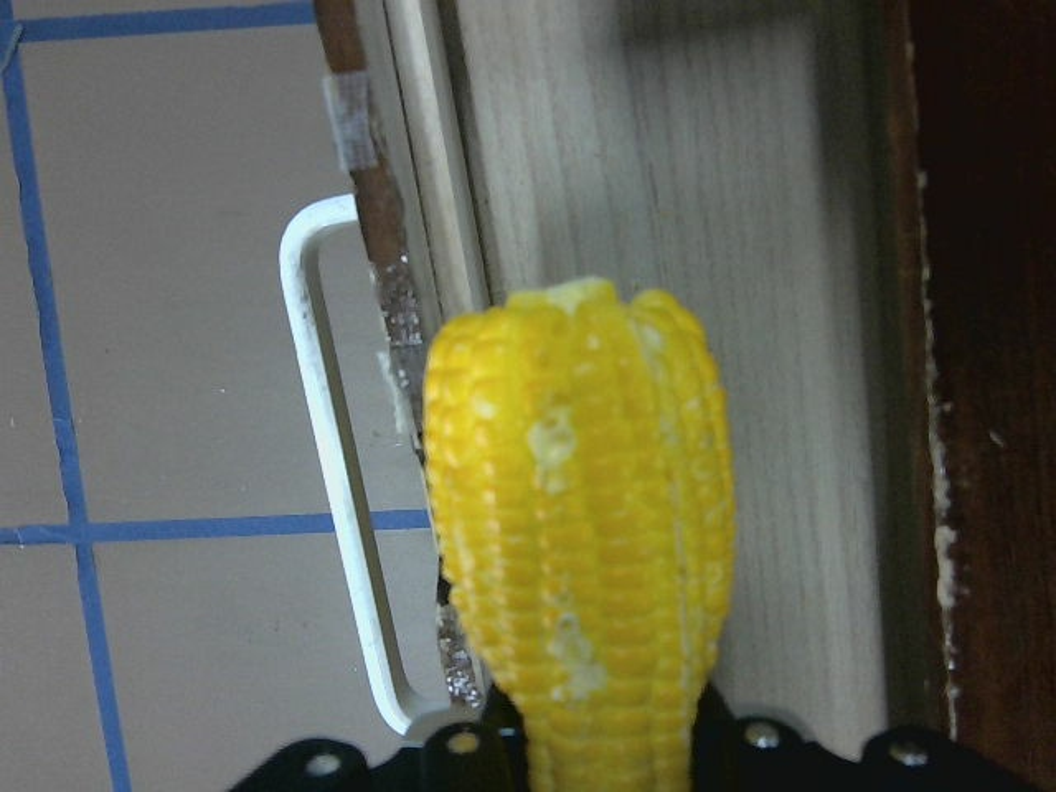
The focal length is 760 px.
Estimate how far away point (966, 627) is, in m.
0.171
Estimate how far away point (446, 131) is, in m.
0.186
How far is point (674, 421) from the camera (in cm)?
11.2
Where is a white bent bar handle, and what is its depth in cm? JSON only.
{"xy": [314, 231], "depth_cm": 21.5}
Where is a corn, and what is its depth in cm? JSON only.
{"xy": [581, 479], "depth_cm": 10.8}
